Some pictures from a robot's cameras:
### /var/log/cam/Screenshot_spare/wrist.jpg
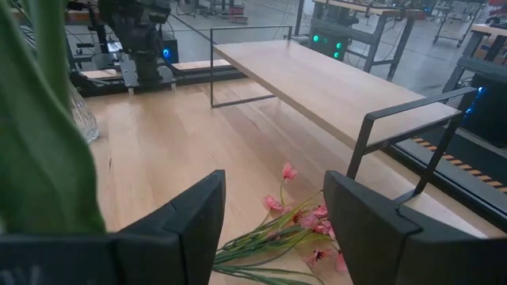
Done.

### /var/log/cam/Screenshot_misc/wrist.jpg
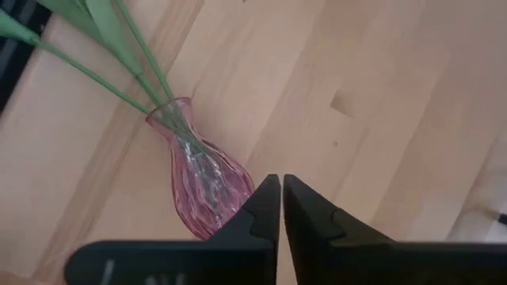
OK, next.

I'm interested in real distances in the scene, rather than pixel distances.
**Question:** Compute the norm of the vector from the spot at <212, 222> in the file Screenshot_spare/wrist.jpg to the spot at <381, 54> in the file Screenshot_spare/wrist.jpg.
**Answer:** 414 cm

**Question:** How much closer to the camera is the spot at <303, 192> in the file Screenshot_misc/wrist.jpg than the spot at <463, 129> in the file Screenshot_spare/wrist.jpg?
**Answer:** 244 cm

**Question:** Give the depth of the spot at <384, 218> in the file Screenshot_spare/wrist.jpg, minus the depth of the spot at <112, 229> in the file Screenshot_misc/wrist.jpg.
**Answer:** -14 cm

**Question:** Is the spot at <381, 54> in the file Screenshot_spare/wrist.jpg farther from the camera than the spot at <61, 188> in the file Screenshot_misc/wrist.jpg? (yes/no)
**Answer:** yes

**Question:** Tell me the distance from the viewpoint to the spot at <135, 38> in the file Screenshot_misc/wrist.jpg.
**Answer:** 20 cm

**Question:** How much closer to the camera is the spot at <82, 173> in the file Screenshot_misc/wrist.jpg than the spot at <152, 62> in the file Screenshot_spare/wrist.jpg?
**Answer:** 45 cm

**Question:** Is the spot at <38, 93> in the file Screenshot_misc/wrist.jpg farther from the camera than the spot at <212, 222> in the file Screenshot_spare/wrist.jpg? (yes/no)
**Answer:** yes

